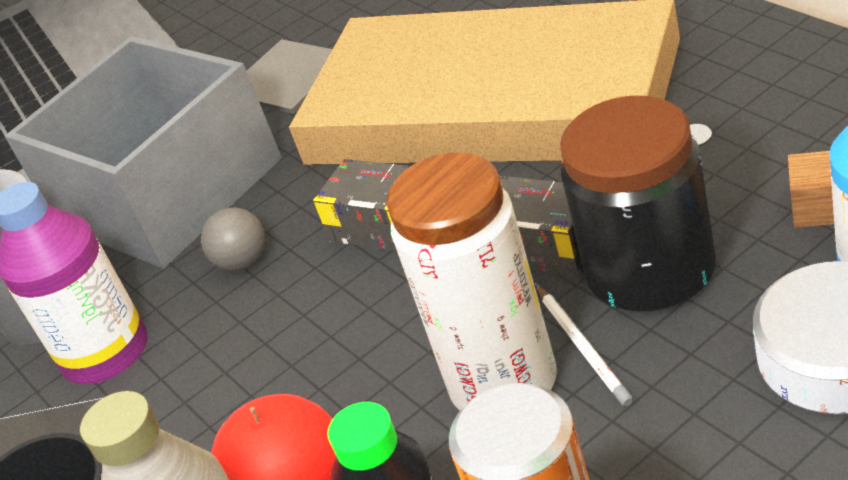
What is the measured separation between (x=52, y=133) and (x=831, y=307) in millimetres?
565

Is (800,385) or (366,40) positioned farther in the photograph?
(366,40)

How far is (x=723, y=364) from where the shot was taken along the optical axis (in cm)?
72.5

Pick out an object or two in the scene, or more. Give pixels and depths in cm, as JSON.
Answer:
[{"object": "jar", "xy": [638, 203], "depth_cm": 70.9}, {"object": "tile", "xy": [287, 74], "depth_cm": 105.9}]

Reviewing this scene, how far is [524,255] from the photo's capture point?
688 mm

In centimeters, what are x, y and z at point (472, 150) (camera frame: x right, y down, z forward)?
(3.3, -6.2, 91.1)

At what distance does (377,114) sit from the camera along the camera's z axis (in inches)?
36.52

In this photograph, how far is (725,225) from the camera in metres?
0.807

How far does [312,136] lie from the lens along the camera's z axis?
3.101 feet

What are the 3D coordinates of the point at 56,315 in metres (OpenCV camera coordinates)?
(-0.224, 0.046, 0.807)

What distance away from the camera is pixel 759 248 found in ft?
2.575

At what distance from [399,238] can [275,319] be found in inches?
8.07

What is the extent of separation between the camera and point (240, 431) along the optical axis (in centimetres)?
68.6

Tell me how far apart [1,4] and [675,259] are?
83.1cm

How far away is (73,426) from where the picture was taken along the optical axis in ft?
2.652

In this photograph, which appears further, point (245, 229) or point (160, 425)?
point (245, 229)

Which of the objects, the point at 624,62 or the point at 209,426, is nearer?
the point at 209,426

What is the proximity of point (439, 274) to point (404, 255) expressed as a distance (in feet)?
0.069
